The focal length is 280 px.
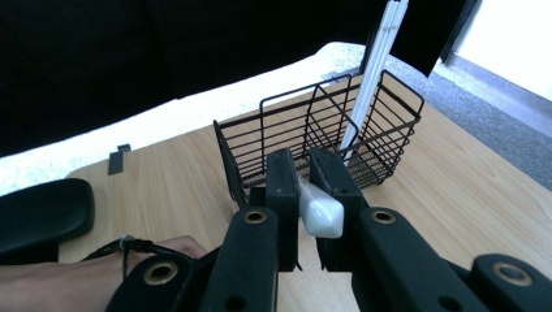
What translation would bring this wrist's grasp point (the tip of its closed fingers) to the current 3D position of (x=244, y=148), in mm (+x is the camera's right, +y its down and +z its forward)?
(-58, -17, 332)

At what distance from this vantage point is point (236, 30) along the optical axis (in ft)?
3.927

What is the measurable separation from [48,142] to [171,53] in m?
0.584

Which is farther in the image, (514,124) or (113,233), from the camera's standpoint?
(514,124)

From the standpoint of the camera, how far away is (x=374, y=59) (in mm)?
318

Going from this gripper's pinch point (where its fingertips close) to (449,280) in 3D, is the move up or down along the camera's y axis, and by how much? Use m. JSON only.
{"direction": "down", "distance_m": 0.016}

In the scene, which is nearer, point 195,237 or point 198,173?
point 195,237

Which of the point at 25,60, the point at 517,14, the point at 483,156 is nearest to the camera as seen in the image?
the point at 483,156

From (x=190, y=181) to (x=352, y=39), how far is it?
56.77 inches

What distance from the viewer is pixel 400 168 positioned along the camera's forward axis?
0.410 meters

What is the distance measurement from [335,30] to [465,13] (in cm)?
71.6

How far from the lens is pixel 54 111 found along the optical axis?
1010 millimetres

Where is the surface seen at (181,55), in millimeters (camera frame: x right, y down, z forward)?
(-378, -405, 1138)

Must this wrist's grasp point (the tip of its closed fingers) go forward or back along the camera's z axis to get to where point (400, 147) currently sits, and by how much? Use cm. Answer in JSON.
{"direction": "forward", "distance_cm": 22.1}

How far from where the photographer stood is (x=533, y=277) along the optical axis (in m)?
0.054

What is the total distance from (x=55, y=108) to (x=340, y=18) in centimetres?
135.1

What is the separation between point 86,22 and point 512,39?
184.8cm

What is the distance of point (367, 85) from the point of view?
321 millimetres

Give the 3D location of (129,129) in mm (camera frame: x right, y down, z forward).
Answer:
(-715, -129, 1382)

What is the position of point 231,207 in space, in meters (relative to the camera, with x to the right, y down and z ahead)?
(-0.058, 0.069, 0.374)

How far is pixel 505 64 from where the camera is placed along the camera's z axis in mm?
1460

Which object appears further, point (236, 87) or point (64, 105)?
point (236, 87)

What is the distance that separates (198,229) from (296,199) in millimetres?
304

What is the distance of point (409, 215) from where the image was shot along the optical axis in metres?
0.359

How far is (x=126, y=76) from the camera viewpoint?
107.2 cm

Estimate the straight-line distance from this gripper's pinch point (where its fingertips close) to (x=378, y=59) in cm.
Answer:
25.9

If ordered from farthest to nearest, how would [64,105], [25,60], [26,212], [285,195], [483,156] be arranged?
[64,105] → [25,60] → [483,156] → [26,212] → [285,195]
